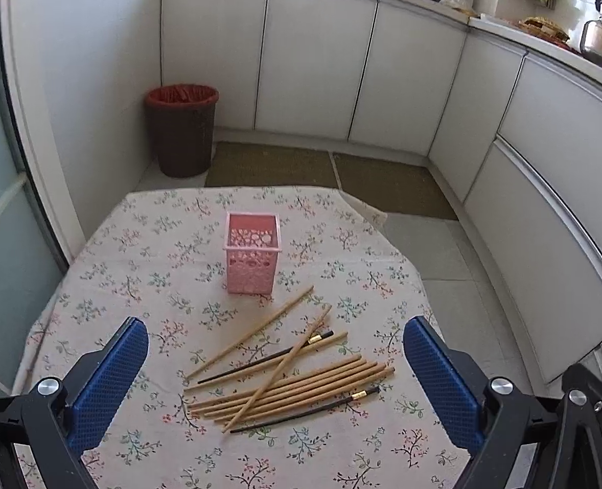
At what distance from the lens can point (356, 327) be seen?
0.454 meters

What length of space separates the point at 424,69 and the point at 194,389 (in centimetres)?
130.4

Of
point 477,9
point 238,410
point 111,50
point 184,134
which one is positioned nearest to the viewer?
point 238,410

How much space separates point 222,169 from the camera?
1147 millimetres

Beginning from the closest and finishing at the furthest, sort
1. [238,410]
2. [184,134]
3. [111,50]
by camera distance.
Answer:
1. [238,410]
2. [111,50]
3. [184,134]

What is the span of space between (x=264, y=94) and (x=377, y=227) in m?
0.751

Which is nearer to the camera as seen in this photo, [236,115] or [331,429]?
[331,429]

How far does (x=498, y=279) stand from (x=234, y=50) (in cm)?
123.5

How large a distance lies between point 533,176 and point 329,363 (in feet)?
2.589

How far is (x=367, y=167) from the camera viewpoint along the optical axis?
4.375 ft

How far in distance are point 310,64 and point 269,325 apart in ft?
3.316

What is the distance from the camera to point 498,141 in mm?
866

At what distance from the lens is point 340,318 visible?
46.2 cm

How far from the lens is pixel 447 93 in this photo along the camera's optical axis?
113.2cm

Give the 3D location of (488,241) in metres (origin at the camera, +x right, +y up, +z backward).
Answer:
(0.637, 0.005, -0.933)

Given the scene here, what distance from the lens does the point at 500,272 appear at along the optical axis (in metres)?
0.865

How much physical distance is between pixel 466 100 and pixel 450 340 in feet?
2.933

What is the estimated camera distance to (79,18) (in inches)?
16.85

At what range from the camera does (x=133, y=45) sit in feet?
2.410

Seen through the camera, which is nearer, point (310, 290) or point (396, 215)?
point (310, 290)

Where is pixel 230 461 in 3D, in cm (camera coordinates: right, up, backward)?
(-7.5, -24.8, -29.0)

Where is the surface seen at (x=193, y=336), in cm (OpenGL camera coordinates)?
(-14.4, -12.6, -39.9)
